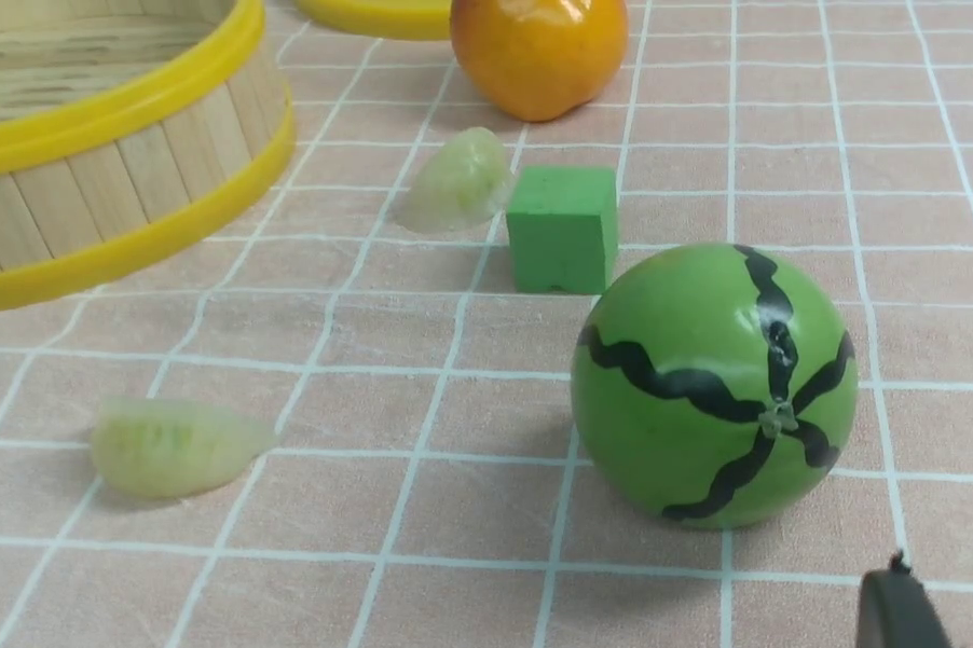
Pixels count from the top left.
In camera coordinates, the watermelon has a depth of 23.1 cm.
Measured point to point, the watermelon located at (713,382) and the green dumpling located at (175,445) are 16.9 cm apart.
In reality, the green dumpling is 3.0 cm wide.
